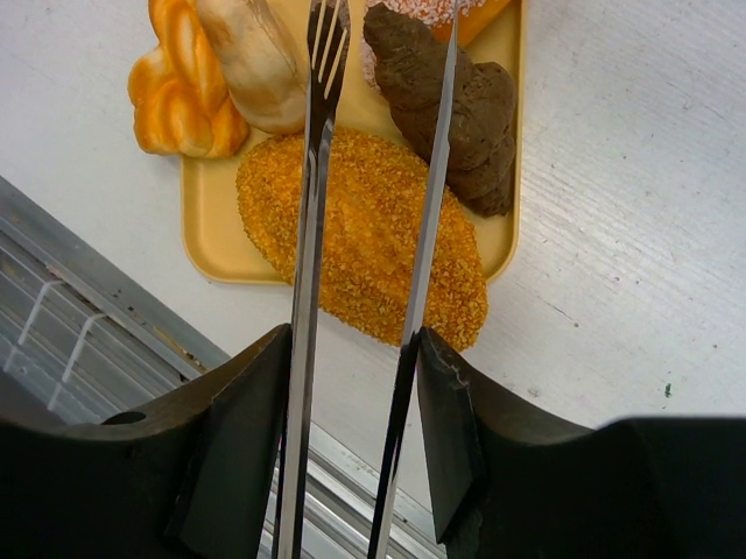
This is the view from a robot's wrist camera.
If the tan bun at pixel (x=188, y=115) gets towed away from the middle of the image, which side goes last, right or left?
=> right
After rotating the photo 90 degrees counterclockwise, is the golden oval loaf at pixel (x=377, y=186) lower or higher than the tan bun at pixel (x=188, y=115)?
=> higher
